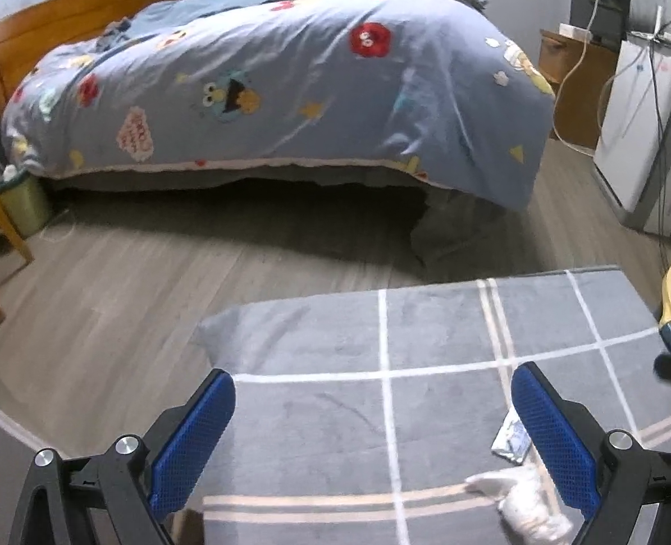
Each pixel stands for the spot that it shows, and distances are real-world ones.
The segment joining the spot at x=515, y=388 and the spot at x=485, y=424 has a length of 0.20 m.
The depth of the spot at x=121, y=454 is 0.06 m.
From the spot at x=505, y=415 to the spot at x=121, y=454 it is 0.30 m.
